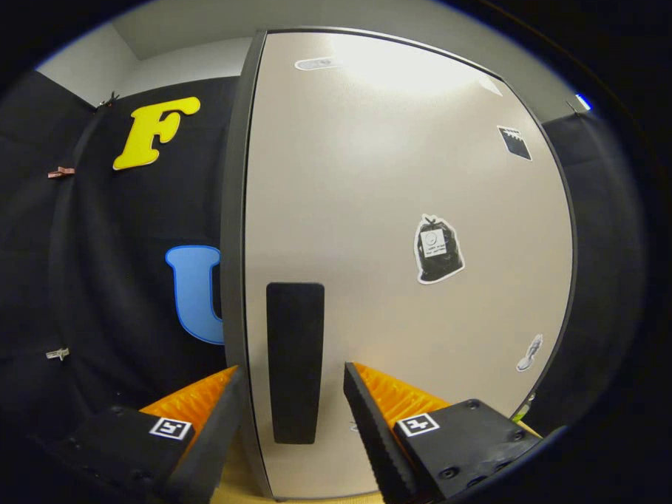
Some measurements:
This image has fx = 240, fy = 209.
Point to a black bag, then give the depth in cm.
(438, 249), 16.9 centimetres
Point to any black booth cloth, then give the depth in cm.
(112, 284), 47.2 centimetres
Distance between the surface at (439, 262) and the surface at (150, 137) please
Close to 86.6 centimetres.
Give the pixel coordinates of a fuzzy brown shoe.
I can't tell, because I don't see any fuzzy brown shoe.
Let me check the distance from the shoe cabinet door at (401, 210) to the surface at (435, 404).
Just about 14.0 centimetres.
